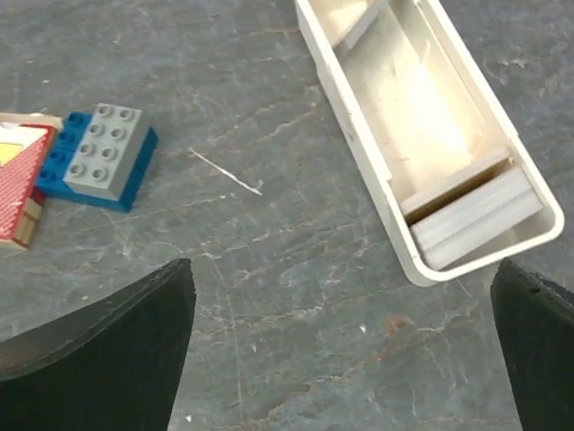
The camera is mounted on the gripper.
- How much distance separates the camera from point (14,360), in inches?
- 3.2 in
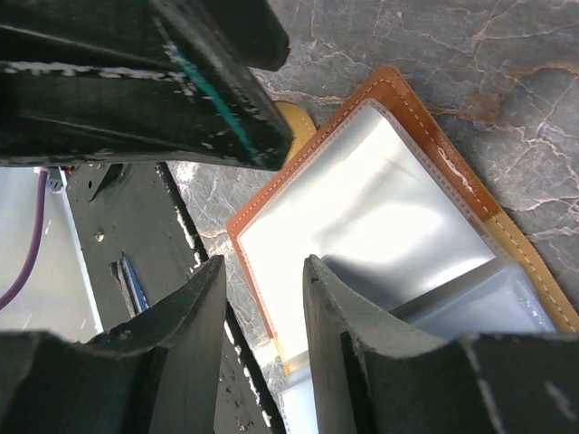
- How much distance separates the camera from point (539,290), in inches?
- 4.3 in
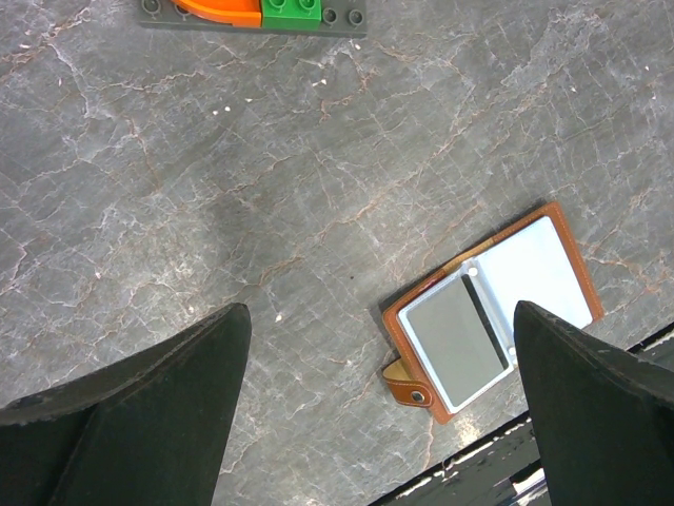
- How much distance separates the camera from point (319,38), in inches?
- 11.1 in
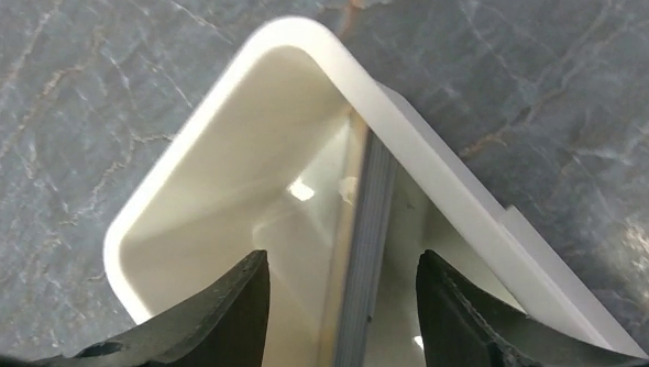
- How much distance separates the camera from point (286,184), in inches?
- 7.0 in
